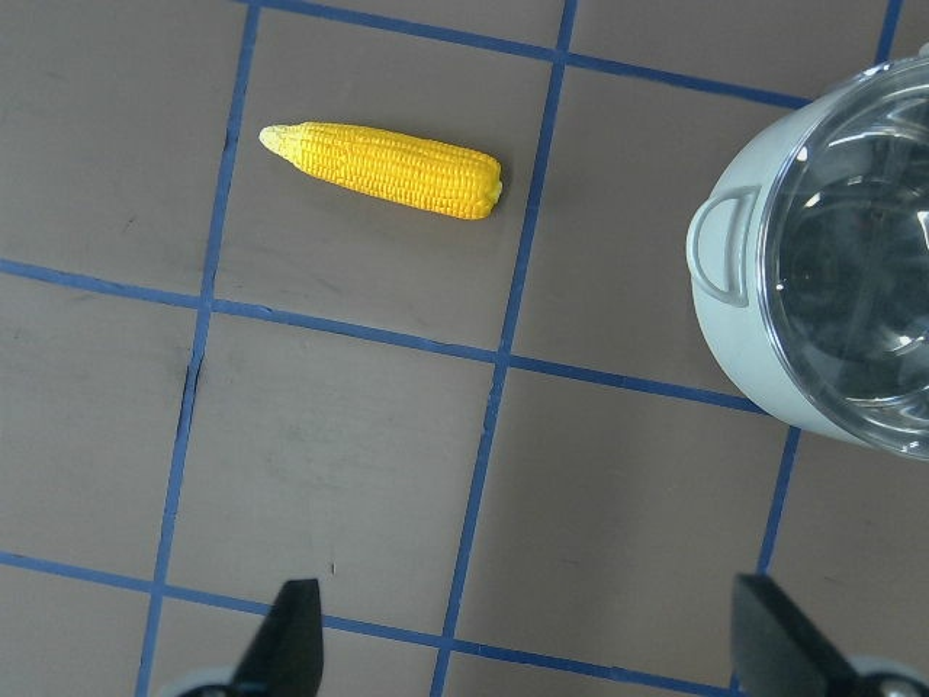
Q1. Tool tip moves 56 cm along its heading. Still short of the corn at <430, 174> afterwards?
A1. No.

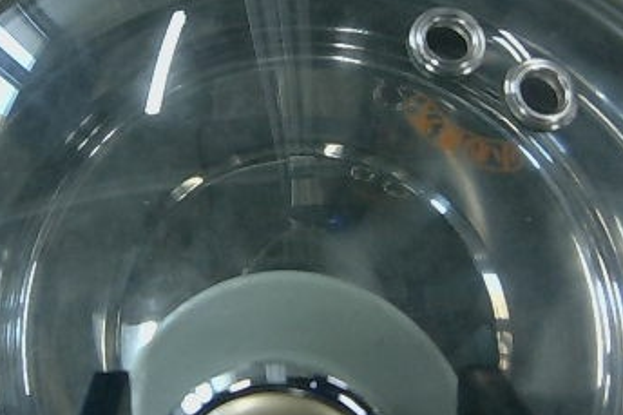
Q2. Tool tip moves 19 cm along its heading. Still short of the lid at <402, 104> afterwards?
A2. No.

